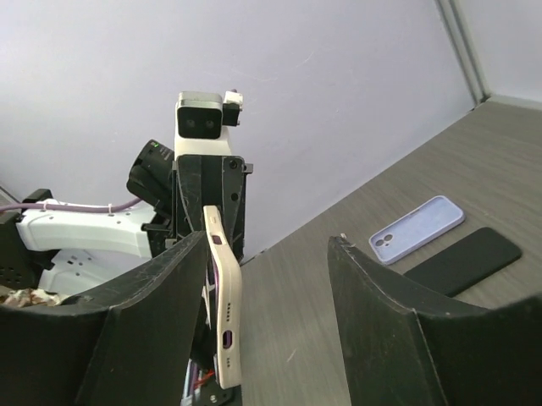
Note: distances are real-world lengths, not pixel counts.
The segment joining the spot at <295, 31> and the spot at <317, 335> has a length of 58 centimeters.
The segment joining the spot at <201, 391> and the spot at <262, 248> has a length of 39 centimeters.
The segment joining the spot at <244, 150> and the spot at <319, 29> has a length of 30 centimeters.
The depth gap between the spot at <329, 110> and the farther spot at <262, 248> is 13 centimeters.
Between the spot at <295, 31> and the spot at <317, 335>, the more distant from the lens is the spot at <295, 31>.
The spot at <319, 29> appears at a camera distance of 68 centimeters.
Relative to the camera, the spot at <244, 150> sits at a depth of 77 centimeters.
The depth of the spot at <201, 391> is 56 centimeters.
